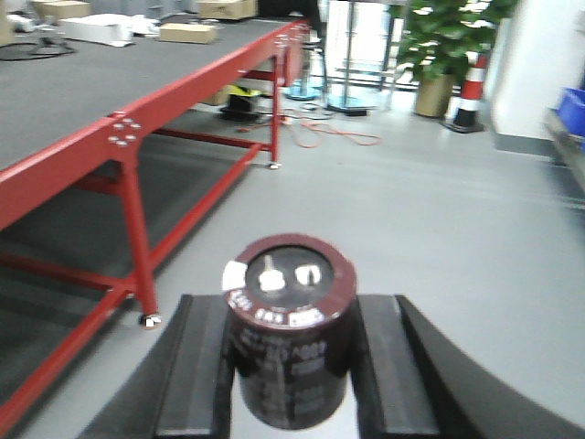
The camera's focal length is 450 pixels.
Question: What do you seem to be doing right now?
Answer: Holding a dark, shiny rounded object

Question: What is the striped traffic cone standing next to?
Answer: A potted plant

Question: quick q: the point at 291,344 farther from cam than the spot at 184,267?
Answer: Nope

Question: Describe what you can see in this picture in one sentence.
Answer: A dark, shiny rounded object is at the gripper in the foreground, above a grey floor in a room with a long red-framed table on the left and a potted plant and a striped traffic cone in the background.

